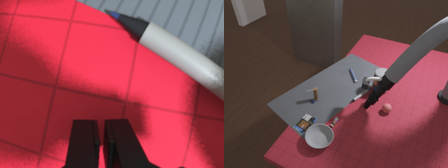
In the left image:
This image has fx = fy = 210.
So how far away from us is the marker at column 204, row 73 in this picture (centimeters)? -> About 10.4 centimetres.
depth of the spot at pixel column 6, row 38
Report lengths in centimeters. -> About 12.3 centimetres.
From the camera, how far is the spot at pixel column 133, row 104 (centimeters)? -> About 11.7 centimetres.
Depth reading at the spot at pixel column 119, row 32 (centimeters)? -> About 12.2 centimetres.
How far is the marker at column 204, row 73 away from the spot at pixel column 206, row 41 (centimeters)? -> About 2.8 centimetres.
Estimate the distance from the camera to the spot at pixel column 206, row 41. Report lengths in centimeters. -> About 12.0 centimetres.
